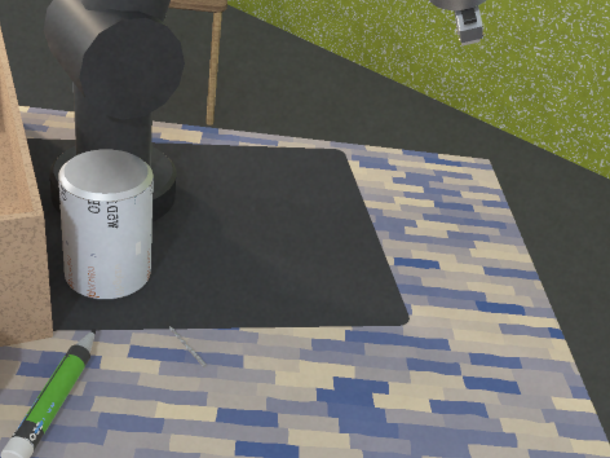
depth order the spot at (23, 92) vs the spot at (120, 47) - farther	The spot at (23, 92).
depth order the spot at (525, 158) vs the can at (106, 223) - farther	The spot at (525, 158).
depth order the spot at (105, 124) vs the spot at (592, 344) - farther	The spot at (592, 344).
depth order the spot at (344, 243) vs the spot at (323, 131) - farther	The spot at (323, 131).
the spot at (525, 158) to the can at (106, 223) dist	8.1 feet.
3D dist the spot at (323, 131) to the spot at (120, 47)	7.2 feet.
